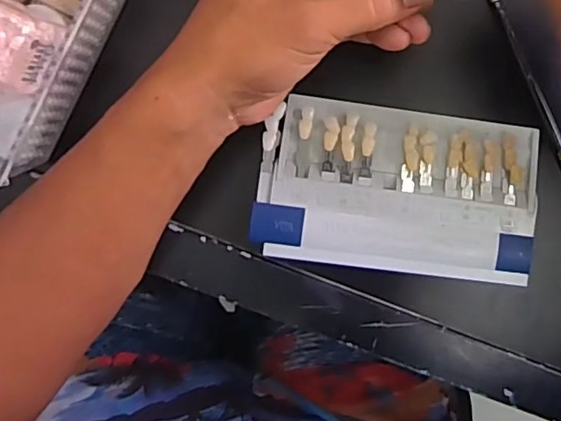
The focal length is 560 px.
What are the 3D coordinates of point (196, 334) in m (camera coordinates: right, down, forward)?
(-0.071, 0.112, 0.555)

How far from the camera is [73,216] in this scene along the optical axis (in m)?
0.31

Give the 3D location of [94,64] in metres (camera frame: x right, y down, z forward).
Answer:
(-0.110, -0.091, 0.364)

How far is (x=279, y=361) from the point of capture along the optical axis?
0.53 meters

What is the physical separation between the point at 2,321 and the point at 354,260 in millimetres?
186

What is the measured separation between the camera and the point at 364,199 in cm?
34.5

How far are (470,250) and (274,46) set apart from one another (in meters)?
0.18

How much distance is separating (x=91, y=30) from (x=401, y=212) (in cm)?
20.8

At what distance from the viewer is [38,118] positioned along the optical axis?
1.066 ft

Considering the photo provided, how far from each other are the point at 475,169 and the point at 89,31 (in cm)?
24.0

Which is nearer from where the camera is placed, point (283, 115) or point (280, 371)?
point (283, 115)

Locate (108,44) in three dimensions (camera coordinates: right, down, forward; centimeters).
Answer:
(-10.3, -10.4, 36.7)

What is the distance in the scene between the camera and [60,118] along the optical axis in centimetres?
35.5

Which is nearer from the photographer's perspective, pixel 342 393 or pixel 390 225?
pixel 390 225

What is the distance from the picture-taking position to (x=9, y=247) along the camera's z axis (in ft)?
1.04

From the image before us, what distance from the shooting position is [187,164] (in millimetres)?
311

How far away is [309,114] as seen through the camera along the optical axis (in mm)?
348

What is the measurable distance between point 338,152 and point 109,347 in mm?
287

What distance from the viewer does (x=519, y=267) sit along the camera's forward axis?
335 millimetres

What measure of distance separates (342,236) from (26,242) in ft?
0.55
